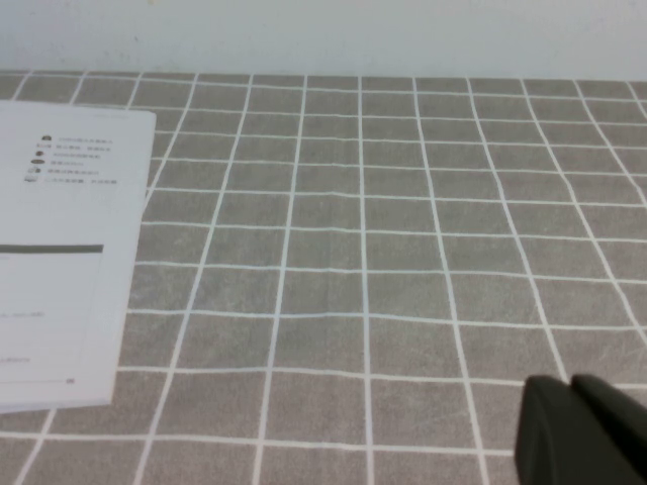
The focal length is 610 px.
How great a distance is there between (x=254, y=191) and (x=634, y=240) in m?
0.249

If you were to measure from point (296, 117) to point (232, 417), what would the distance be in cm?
29.1

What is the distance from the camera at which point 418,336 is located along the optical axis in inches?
12.72

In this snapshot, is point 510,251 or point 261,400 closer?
point 261,400

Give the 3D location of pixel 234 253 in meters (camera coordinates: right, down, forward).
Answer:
(-0.053, -0.002, 0.370)

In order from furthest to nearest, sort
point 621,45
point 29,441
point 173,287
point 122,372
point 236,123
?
1. point 621,45
2. point 236,123
3. point 173,287
4. point 122,372
5. point 29,441

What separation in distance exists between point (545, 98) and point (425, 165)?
6.42 inches

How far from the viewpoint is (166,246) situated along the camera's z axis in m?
0.373

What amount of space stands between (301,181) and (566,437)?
35.4 cm

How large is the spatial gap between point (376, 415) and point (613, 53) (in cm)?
43.7

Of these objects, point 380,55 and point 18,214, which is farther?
point 380,55

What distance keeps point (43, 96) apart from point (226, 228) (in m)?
0.239

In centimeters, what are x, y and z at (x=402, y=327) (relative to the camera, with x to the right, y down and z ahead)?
(4.3, 3.9, 32.8)

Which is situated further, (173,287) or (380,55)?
(380,55)

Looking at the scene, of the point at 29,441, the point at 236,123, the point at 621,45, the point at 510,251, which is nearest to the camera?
the point at 29,441

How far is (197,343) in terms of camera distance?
0.315 meters

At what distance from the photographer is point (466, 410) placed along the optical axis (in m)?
0.289

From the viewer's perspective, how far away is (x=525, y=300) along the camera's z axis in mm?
347

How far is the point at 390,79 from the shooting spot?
0.559 m

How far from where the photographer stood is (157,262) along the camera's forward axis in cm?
36.2

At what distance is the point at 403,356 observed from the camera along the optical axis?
1.026ft

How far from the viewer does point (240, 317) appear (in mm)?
329

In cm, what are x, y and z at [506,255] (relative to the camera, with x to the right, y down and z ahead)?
(11.3, 0.0, 37.7)
